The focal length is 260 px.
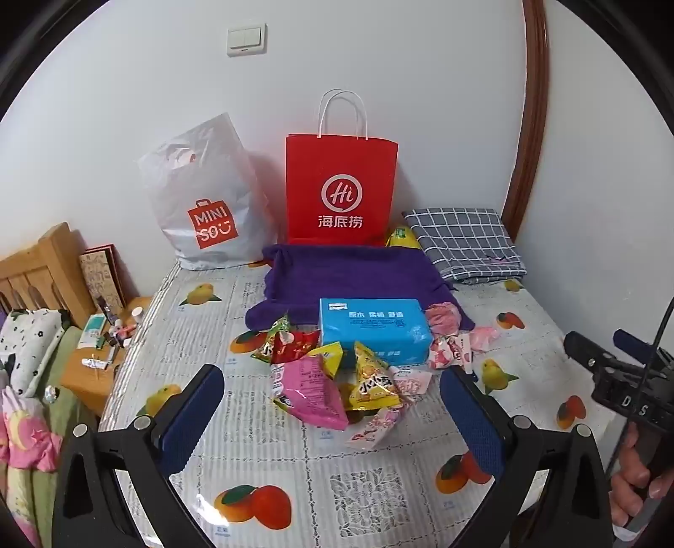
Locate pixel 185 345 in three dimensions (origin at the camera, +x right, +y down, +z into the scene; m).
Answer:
(-0.232, 0.082, 0.359)

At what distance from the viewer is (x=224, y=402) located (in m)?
0.292

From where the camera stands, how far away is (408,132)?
1.732 ft

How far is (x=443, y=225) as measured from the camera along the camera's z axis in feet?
2.031

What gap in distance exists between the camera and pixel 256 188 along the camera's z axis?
0.479m

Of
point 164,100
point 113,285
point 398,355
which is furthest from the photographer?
point 113,285

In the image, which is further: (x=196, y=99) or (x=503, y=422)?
(x=196, y=99)

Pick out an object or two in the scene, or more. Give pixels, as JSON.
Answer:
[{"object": "low wooden stand", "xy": [92, 374]}, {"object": "light switch", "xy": [247, 39]}, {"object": "flowered pillow", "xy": [30, 342]}]

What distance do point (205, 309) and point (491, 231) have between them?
0.756m

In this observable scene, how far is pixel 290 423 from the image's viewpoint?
0.277 meters

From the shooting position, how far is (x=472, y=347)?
37.7 centimetres

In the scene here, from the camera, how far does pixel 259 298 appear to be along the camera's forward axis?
0.461m

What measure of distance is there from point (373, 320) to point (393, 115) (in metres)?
0.490

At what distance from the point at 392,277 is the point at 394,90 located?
0.446m

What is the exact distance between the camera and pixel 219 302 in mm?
445

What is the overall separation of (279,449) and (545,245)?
829 millimetres

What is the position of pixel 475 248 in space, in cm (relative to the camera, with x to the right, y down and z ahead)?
(37.8, -11.6, 60.2)

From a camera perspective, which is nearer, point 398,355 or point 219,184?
point 398,355
